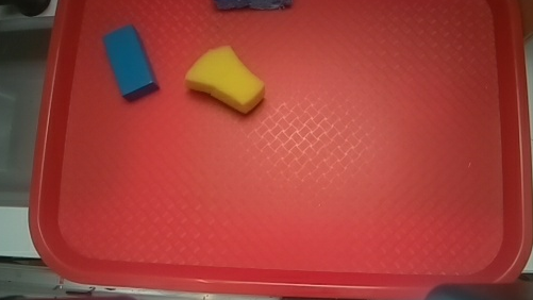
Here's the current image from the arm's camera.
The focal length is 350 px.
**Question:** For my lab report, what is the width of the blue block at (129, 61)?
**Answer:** ~3.0 cm

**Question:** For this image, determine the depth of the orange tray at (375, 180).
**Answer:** ~28.9 cm

